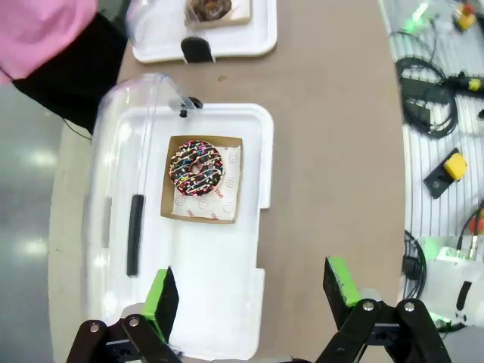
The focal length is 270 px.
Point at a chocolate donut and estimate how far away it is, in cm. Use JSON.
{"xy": [200, 154], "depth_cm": 44.2}
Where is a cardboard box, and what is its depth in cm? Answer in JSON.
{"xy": [219, 141], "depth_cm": 46.4}
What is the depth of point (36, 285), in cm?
147.4
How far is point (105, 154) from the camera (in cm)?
31.1
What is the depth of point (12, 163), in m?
1.67
